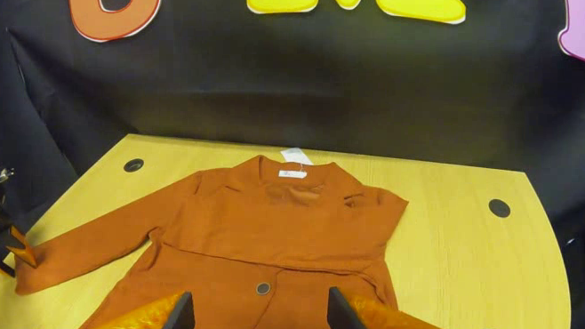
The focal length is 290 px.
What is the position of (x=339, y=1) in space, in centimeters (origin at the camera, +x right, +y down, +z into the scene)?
(8.3, -29.7, 38.9)

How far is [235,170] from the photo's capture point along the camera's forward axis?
60.0cm

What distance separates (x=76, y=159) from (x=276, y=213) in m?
0.75

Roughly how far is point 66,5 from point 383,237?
34.78 inches

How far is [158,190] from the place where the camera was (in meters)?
0.56

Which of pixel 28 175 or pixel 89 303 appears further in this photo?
pixel 28 175

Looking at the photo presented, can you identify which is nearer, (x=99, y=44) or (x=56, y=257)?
(x=56, y=257)

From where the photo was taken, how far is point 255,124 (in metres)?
0.63

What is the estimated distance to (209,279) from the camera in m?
0.38

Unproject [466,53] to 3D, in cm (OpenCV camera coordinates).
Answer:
(31.1, -21.7, 40.0)

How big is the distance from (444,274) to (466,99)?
1.175 ft

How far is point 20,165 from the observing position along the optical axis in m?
0.61

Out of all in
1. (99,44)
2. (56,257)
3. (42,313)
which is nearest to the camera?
(42,313)

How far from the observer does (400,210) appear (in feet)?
1.57

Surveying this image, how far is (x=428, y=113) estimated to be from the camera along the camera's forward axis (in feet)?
1.69

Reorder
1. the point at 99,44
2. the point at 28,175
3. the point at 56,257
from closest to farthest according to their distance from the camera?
the point at 56,257, the point at 99,44, the point at 28,175

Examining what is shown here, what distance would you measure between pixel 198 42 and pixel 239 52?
85 millimetres

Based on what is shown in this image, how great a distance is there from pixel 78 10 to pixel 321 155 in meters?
0.71

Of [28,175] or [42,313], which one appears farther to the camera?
[28,175]

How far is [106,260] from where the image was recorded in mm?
396

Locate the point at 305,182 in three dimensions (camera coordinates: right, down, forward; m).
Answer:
(0.027, 0.042, 0.575)

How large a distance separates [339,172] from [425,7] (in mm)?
396

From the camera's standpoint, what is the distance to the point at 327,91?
52.0 cm
